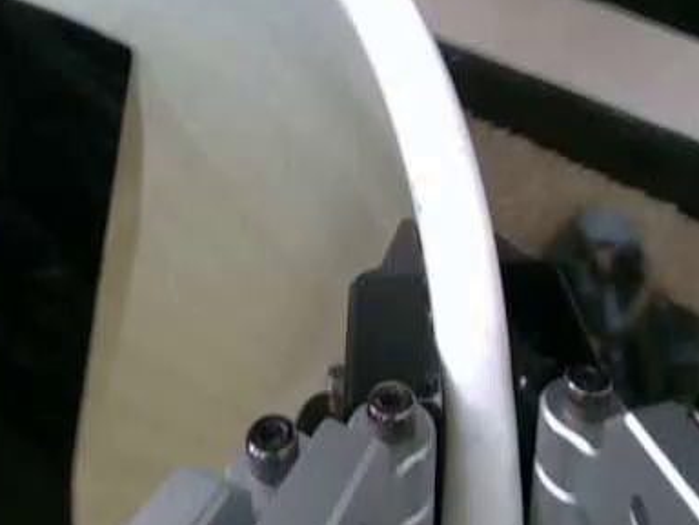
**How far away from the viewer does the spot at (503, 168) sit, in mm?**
approximately 416 mm

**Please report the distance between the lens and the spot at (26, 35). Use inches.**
approximately 7.3 in

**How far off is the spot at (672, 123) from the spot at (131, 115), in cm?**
approximately 28.8 cm

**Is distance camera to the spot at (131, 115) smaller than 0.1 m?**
no

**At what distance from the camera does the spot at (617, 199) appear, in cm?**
approximately 38.2 cm

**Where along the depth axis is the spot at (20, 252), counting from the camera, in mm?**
approximately 195 mm

